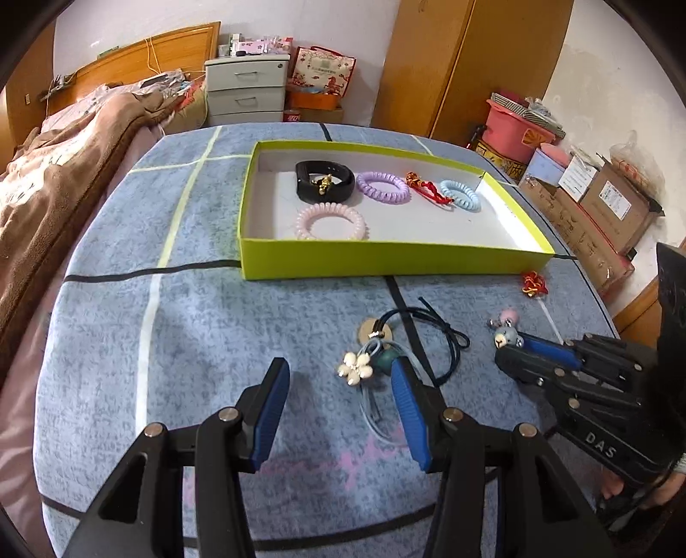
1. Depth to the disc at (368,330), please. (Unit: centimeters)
14.7 centimeters
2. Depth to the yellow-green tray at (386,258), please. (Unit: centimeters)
15.8 centimeters
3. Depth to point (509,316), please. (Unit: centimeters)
16.6 centimeters
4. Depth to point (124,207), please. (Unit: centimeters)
17.6 centimeters
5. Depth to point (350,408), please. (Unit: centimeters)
12.2 centimeters
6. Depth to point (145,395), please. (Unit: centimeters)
10.0 centimeters
